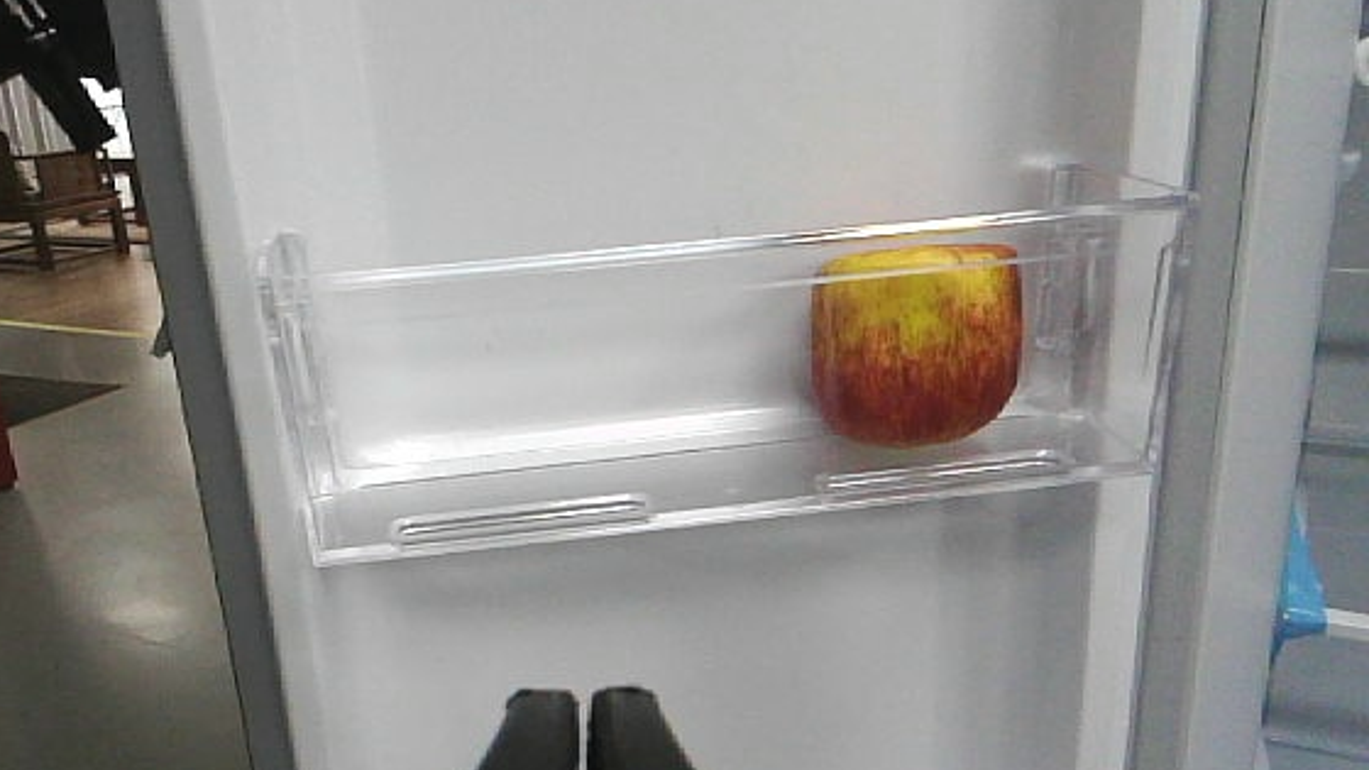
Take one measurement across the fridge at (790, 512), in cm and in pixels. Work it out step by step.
True size ~ 41.5 cm
Edges: (206, 512), (1287, 512)
Size in the image = 1287 - 206 = 1081 px
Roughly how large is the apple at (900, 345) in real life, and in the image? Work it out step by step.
True size ~ 6.3 cm
Edges: (812, 345), (1020, 345)
Size in the image = 1020 - 812 = 208 px
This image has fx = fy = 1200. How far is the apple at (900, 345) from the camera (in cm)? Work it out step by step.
Distance = focal length * true size / size in the image = 1200 * 6.3 / 208 = 36.3 cm
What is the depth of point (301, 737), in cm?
41.6
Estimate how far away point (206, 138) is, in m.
0.343
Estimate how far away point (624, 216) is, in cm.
40.3
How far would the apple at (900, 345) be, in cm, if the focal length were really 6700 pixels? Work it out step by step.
Distance = focal length * true size / size in the image = 6700 * 6.3 / 208 = 202.9 cm
